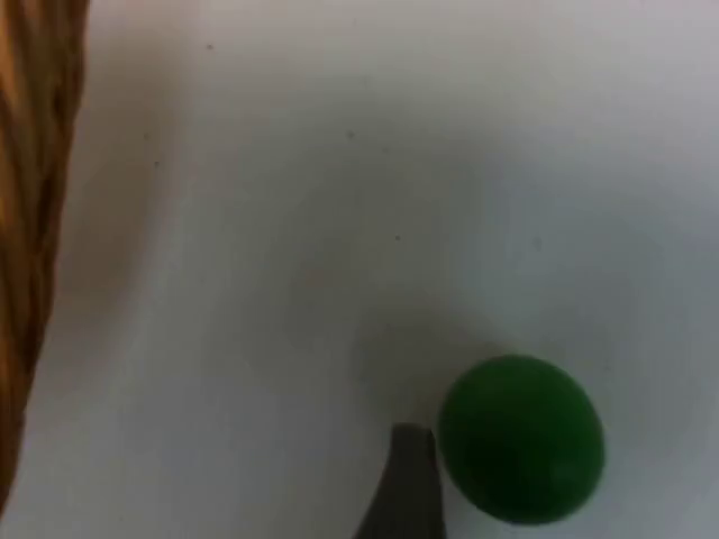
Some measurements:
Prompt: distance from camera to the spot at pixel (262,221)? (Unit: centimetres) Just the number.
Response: 21.6

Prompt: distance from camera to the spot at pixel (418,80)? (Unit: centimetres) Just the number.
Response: 21.7

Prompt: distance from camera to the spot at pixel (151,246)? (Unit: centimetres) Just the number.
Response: 21.6

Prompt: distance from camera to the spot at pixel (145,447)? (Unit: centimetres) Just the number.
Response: 21.4

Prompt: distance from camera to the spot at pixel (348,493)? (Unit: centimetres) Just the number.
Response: 21.3

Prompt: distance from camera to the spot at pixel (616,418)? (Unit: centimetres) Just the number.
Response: 21.2

